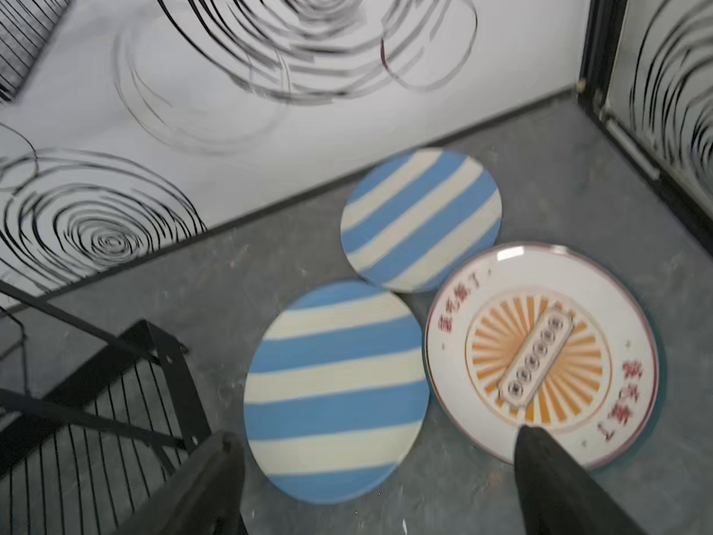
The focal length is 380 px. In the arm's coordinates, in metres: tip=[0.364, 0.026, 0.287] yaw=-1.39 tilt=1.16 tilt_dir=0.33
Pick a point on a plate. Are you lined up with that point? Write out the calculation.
Plate: pixel (592, 403)
Going straight down, the gripper lands at: (491, 524)
Error right in the picture ≈ 0.097 m
Error up in the picture ≈ 0.077 m
Picture right, in the arm's axes = (cos(yaw), sin(yaw)) = (cos(-1.39), sin(-1.39)) = (0.180, -0.984)
Picture up, in the arm's axes = (-sin(yaw), cos(yaw)) = (0.984, 0.180)
Move = error right × picture right + error up × picture up = 0.097 × (0.180, -0.984) + 0.077 × (0.984, 0.180) = (0.093, -0.082) m
Target = tip + move = (0.364, 0.026) + (0.093, -0.082) = (0.457, -0.056) m
Length of the move = √(0.093² + (-0.082)²) = 0.124 m
Lined up (within 0.02 m)? 0.124 ≥ 0.02, so no
